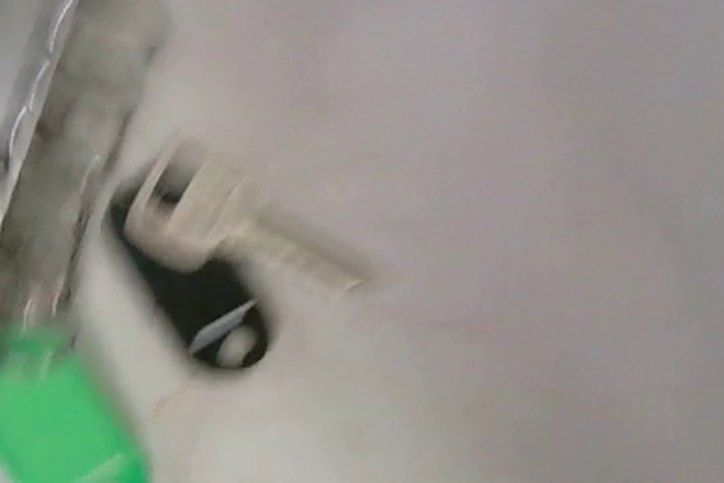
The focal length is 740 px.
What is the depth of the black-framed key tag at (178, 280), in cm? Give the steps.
Real size ≈ 1.8 cm
Edges: (152, 296), (221, 255)
Apparent size = √((221 - 152)² + (296 - 255)²) = 80 px
Depth = focal length · real size / apparent size = 740 · 1.8 / 80 = 16.6 cm
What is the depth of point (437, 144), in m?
0.183
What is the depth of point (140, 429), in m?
0.164
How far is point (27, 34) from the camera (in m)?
0.155
